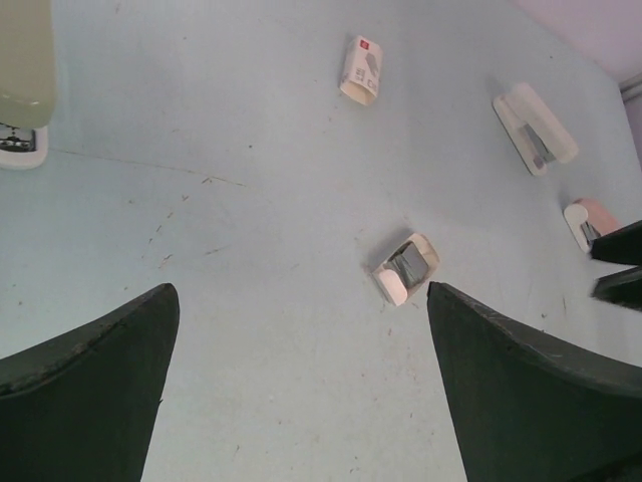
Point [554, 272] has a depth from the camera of 48.8 cm.
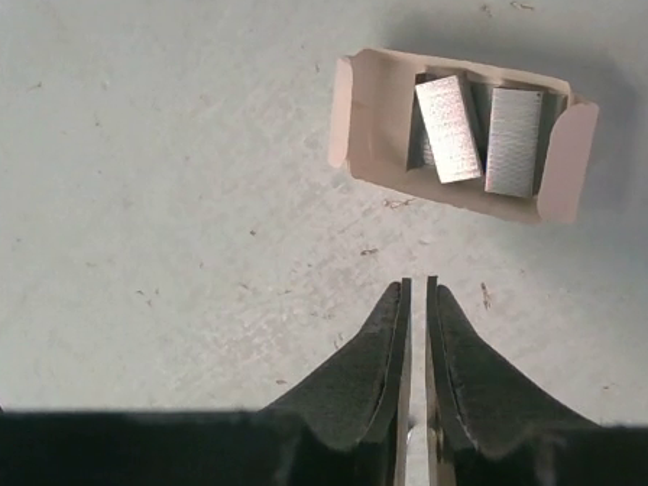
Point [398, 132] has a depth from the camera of 16.2 cm.
